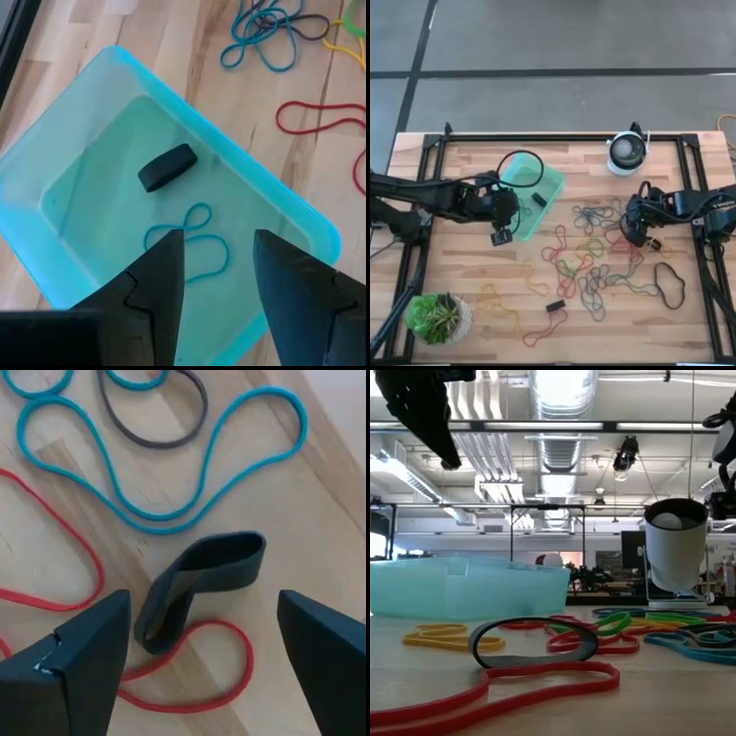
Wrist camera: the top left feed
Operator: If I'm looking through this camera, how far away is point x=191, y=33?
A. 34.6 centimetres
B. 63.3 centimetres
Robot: A
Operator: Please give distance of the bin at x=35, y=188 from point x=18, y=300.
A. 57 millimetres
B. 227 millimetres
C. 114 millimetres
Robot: C
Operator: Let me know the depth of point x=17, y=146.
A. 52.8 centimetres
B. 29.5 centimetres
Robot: B
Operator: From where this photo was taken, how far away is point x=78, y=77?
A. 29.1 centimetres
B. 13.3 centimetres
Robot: A
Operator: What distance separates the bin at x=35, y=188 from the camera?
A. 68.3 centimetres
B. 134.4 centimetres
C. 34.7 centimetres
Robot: C
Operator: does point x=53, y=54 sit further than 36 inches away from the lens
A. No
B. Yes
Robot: A
